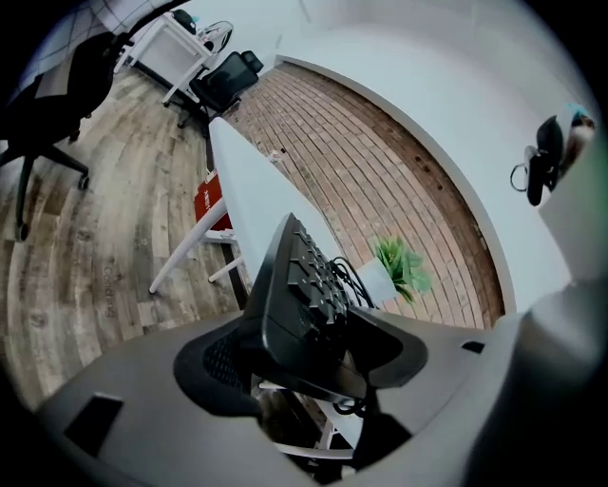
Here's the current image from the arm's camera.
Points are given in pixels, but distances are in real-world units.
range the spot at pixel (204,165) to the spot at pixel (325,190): 127.7 centimeters.
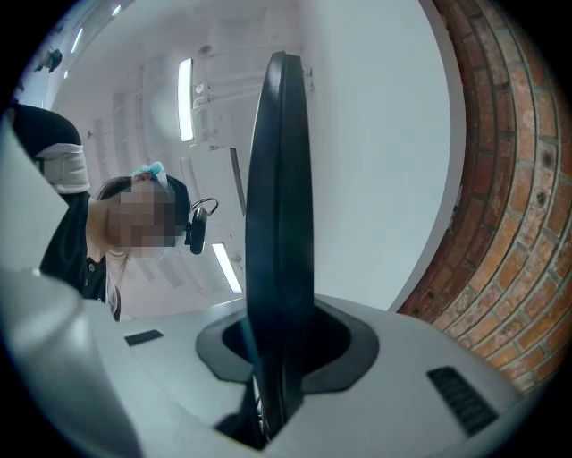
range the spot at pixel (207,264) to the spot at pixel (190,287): 130.2 centimeters.
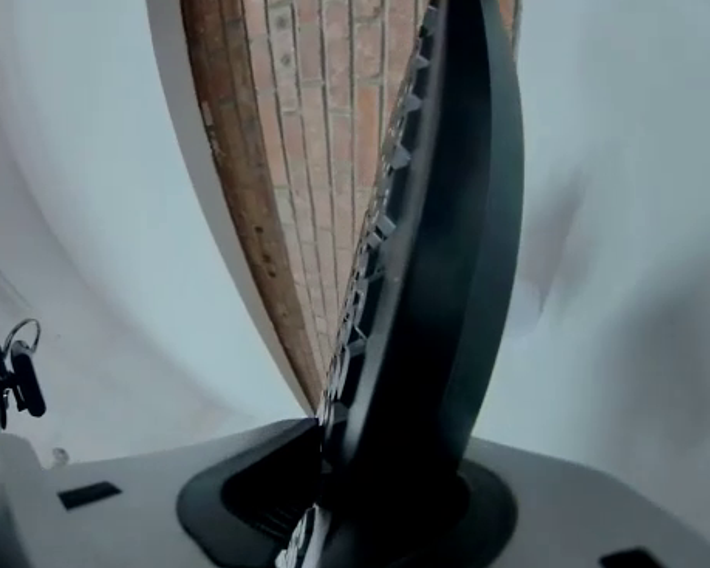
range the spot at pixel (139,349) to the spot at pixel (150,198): 210.2 centimeters.
